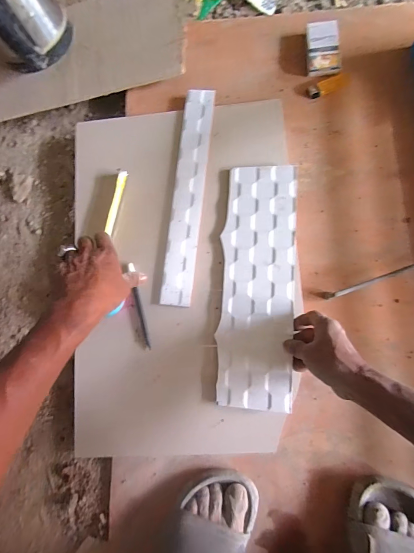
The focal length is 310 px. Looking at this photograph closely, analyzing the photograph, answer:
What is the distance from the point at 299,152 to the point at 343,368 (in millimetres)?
376

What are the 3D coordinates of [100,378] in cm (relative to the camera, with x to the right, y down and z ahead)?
(-17.6, 16.8, 50.4)

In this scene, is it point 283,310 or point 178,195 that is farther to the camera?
point 178,195

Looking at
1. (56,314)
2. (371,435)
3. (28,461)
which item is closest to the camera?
(56,314)

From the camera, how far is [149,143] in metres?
0.56

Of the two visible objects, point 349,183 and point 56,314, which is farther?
point 349,183

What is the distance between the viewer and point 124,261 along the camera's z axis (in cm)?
53.0

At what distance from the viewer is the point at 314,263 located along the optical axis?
520 mm

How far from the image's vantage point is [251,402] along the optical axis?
0.47 meters

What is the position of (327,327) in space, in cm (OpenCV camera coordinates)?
(16.3, 6.9, 41.4)

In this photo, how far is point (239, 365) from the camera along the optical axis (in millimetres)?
482

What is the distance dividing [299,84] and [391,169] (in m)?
0.22

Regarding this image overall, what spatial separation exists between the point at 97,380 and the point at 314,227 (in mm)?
448

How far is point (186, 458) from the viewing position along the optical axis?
19.02 inches

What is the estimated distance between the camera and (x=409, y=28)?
0.53 metres

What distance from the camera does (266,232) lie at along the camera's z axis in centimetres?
50.7

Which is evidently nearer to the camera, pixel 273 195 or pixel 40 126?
pixel 273 195

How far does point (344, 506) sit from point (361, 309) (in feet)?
0.93

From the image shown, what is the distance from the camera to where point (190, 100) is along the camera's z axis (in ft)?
1.81

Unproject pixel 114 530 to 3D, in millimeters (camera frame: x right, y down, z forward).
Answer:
(-144, 395, 476)

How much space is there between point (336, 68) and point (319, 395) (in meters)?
0.55

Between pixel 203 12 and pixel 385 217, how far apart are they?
54.9 cm

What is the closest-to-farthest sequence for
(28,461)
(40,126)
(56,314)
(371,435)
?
(56,314), (371,435), (28,461), (40,126)
